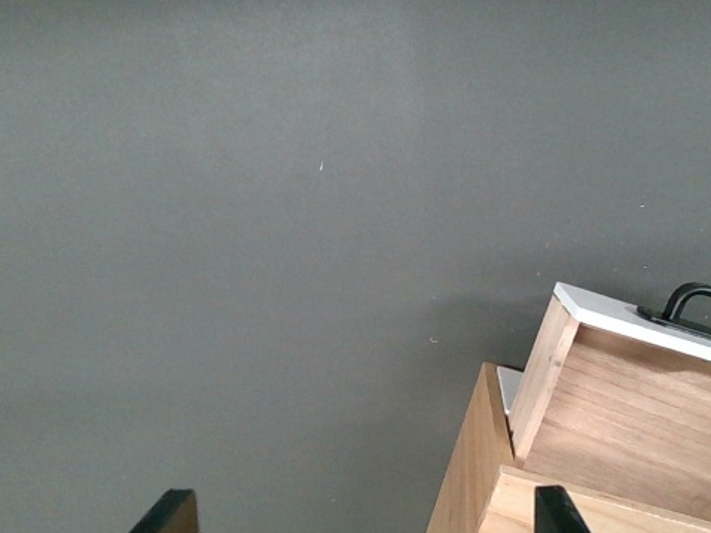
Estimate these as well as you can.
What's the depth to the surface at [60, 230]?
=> 62.1 centimeters
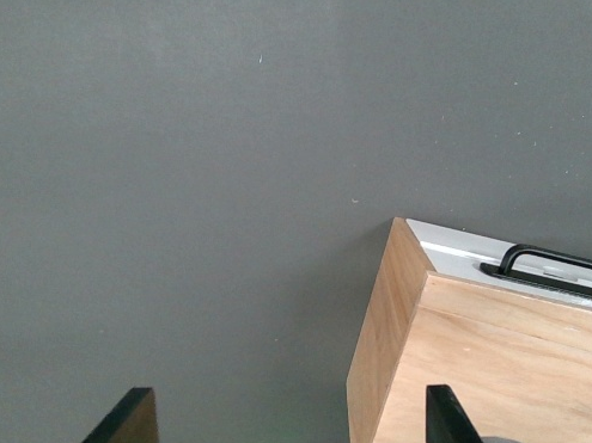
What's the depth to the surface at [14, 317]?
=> 66.1 centimeters
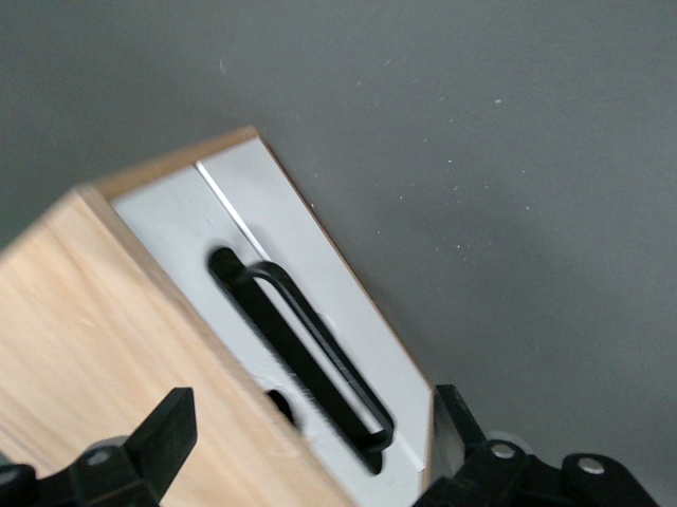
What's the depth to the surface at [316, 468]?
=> 25.2 centimeters
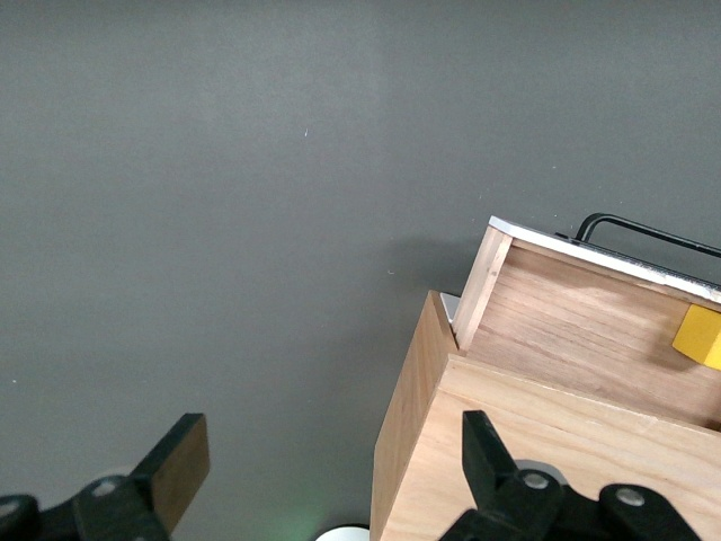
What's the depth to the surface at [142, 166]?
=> 55.9 centimeters
